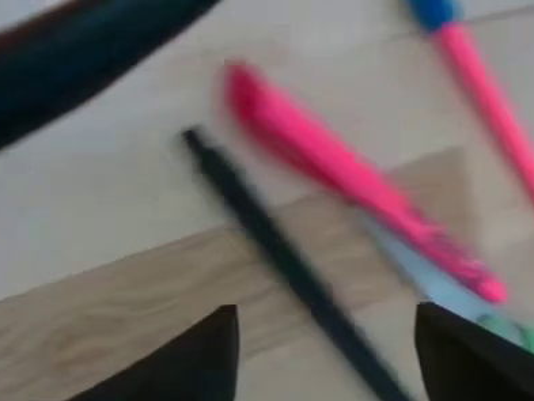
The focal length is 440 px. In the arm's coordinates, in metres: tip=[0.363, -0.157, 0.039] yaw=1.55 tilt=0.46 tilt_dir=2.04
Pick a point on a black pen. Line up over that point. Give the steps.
Black pen: at (303, 294)
Where the gripper would land: (270, 288)
Error right in the picture: about 0.011 m
Error up in the picture: about -0.002 m
Picture right, in the arm's axes = (cos(yaw), sin(yaw)) = (cos(1.55), sin(1.55)) = (0.021, 1.000)
Picture up, in the arm's axes = (-sin(yaw), cos(yaw)) = (-1.000, 0.021)
Move = error right * picture right + error up * picture up = 0.011 * (0.021, 1.000) + (-0.002) * (-1.000, 0.021) = (0.002, 0.011) m
Target = tip + move = (0.363, -0.157) + (0.002, 0.011) = (0.365, -0.146) m
Distance to move = sqrt(0.002^2 + 0.011^2) = 0.011 m
Already lined up (within 0.02 m)? 0.011 < 0.02, so yes
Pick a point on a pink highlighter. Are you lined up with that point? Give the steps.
Pink highlighter: at (351, 177)
Where the gripper would land: (270, 288)
Error right in the picture: about 0.026 m
Error up in the picture: about 0.038 m
Picture right, in the arm's axes = (cos(yaw), sin(yaw)) = (cos(1.55), sin(1.55)) = (0.021, 1.000)
Picture up, in the arm's axes = (-sin(yaw), cos(yaw)) = (-1.000, 0.021)
Move = error right * picture right + error up * picture up = 0.026 * (0.021, 1.000) + 0.038 * (-1.000, 0.021) = (-0.037, 0.027) m
Target = tip + move = (0.363, -0.157) + (-0.037, 0.027) = (0.326, -0.130) m
Distance to move = sqrt((-0.037)^2 + 0.027^2) = 0.046 m
Lined up (within 0.02 m)? 0.046 >= 0.02, so no
